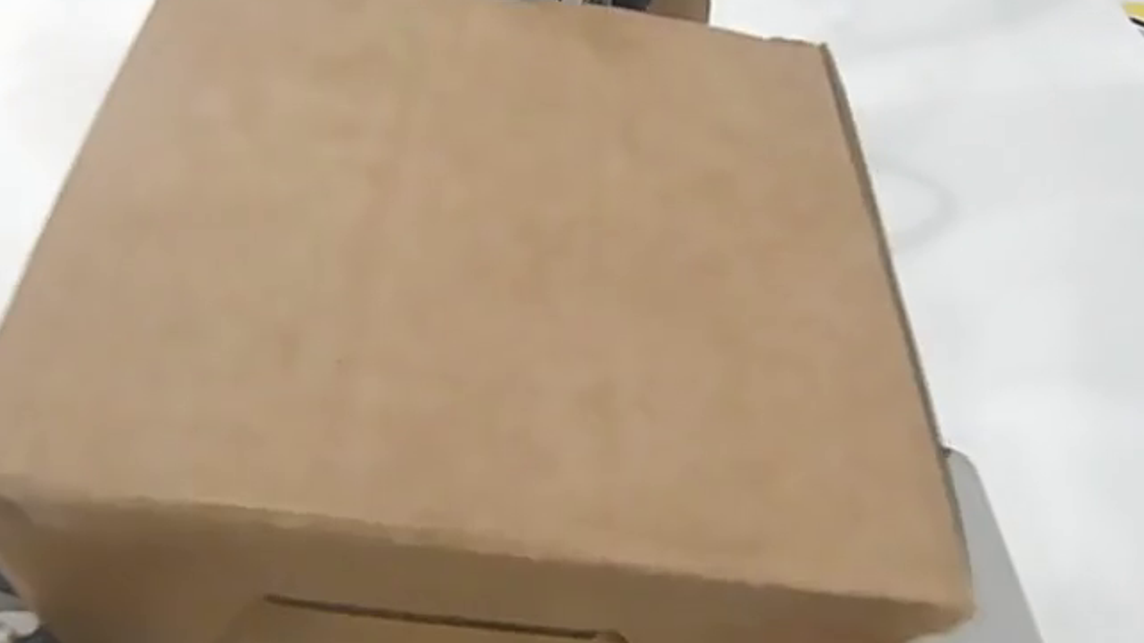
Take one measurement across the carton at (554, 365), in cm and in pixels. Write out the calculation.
Physical size ≈ 8.4 cm
Edges: (65, 188), (951, 510)
Apparent size = √((951 − 65)² + (510 − 188)²) = 943 px
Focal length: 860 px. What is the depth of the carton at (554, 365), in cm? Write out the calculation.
Distance = focal length × physical size / apparent size = 860 × 8.4 / 943 = 7.7 cm
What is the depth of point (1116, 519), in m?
0.190
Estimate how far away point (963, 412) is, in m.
0.205
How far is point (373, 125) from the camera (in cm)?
8.8
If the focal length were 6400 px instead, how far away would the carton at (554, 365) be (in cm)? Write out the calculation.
Distance = focal length × physical size / apparent size = 6400 × 8.4 / 943 = 57.0 cm
